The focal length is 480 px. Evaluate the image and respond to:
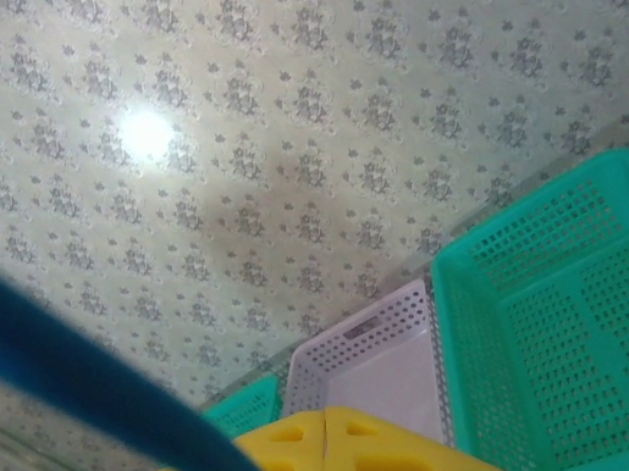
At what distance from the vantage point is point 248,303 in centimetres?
74.7

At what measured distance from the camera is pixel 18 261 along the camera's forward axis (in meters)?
0.717

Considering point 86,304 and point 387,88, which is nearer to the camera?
point 387,88

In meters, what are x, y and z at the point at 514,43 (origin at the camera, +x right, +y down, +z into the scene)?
(0.236, -0.227, 0.563)

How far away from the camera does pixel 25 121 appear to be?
61.7 centimetres

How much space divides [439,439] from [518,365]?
12.8 cm

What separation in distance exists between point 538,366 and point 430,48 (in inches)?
15.34

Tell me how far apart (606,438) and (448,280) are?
24.3cm

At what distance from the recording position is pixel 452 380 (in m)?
0.466

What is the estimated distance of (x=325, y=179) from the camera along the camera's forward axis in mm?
648

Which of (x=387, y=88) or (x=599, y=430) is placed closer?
(x=599, y=430)

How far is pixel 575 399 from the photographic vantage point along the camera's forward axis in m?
0.472

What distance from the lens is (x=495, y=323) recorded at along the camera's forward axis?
602 mm

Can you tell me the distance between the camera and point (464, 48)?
566 mm

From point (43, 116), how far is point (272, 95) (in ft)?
0.975

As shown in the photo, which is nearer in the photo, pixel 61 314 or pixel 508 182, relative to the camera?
pixel 508 182

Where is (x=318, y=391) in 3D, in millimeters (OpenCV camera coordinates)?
(6, 247, 749)

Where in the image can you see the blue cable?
[49,360]
